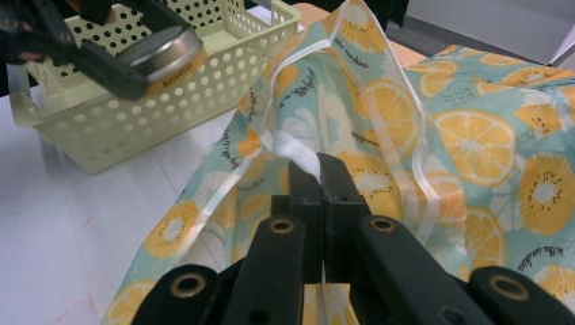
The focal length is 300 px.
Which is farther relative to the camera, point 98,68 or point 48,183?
point 48,183

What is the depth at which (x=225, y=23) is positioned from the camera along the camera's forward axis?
1.587ft

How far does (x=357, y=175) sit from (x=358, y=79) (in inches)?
2.13

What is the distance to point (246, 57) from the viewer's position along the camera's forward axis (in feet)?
1.070

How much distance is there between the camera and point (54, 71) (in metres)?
0.394

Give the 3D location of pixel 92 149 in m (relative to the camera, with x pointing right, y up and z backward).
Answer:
(-0.188, 0.012, -0.284)

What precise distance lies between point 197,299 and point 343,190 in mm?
49

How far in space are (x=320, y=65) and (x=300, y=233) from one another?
0.116m

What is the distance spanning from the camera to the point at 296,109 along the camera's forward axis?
0.421ft

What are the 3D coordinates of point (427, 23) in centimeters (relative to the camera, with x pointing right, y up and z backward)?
(79.5, 78.2, -164.9)

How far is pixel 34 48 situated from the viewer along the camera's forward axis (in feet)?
0.524

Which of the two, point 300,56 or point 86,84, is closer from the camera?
point 300,56

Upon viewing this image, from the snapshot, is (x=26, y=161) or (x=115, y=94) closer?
(x=115, y=94)

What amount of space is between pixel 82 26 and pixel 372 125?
0.417 m

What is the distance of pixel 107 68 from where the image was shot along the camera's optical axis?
173mm

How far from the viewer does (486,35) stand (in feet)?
4.774

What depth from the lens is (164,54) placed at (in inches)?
7.27
